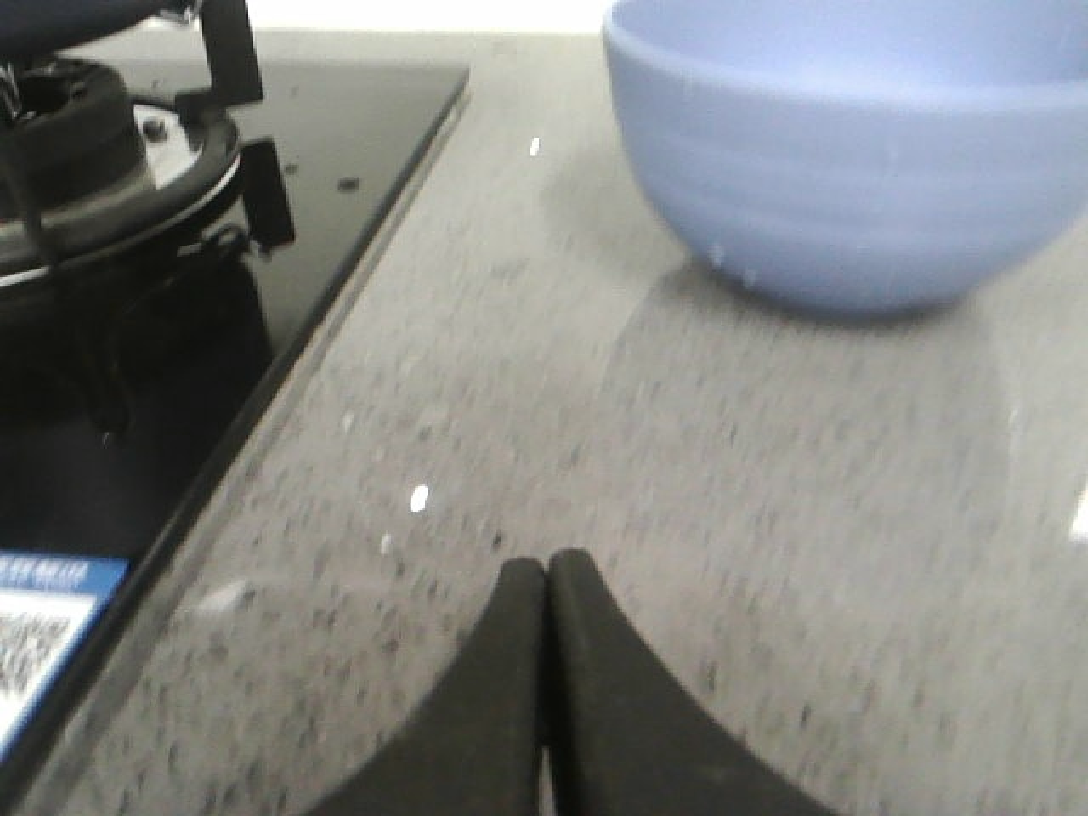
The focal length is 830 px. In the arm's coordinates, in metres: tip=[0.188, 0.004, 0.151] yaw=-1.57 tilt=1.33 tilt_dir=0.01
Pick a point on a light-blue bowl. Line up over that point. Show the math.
Light-blue bowl: pixel (862, 157)
Going straight down, the gripper lands at: (561, 758)
Offset right in the picture ≈ 0.069 m
Offset up in the picture ≈ 0.097 m
Picture right, in the arm's axes = (cos(yaw), sin(yaw)) = (cos(-1.57), sin(-1.57)) = (0.001, -1.000)
Picture up, in the arm's axes = (-sin(yaw), cos(yaw)) = (1.000, 0.001)
Move = offset right × picture right + offset up × picture up = 0.069 × (0.001, -1.000) + 0.097 × (1.000, 0.001) = (0.097, -0.069) m
Target = tip + move = (0.188, 0.004) + (0.097, -0.069) = (0.285, -0.065) m
Length of the move = √(0.097² + (-0.069)²) = 0.119 m
Lined up already (within 0.02 m)? 0.119 ≥ 0.02, so no
